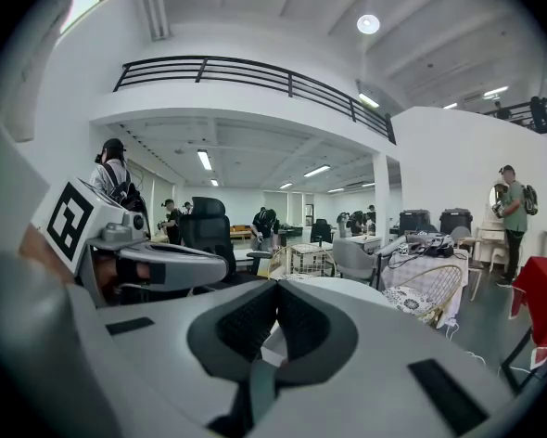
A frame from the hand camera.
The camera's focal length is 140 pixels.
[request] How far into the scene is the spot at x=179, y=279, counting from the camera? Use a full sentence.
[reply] The camera is separated from the spot at x=179, y=279 by 0.4 ft.
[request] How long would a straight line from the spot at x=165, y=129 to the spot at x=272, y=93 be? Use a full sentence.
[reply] In the real scene, the spot at x=165, y=129 and the spot at x=272, y=93 are separated by 7.1 ft, point to point.
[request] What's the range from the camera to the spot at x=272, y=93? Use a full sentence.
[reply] The depth of the spot at x=272, y=93 is 5.5 ft.
